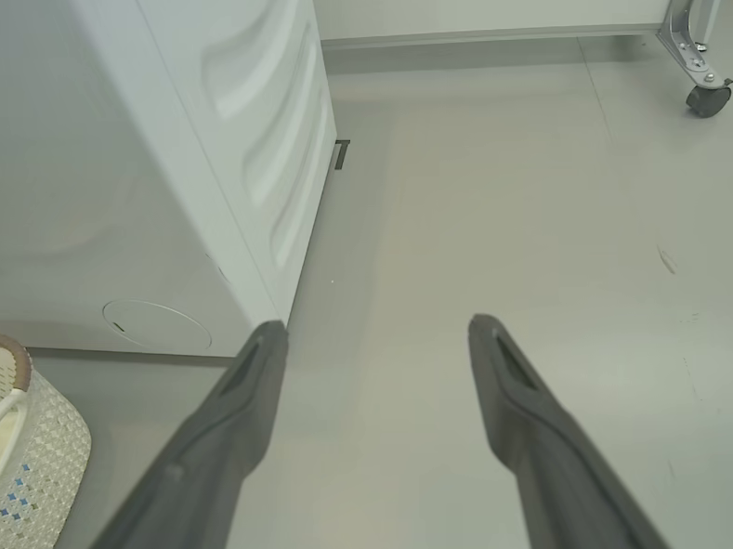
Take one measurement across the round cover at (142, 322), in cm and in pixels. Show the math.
True size ≈ 10.9 cm
Endpoints: (103, 309), (209, 344)
Size in the image = √((209 - 103)² + (344 - 309)²) = 112 px
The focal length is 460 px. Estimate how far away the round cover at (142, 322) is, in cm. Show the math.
Distance from the camera = focal length · true size / size in the image = 460 · 10.9 / 112 = 44.8 cm
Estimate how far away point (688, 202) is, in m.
0.63
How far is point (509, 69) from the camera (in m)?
0.88
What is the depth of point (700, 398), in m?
0.47
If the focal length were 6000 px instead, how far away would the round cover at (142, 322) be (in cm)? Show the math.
Distance from the camera = focal length · true size / size in the image = 6000 · 10.9 / 112 = 583.9 cm
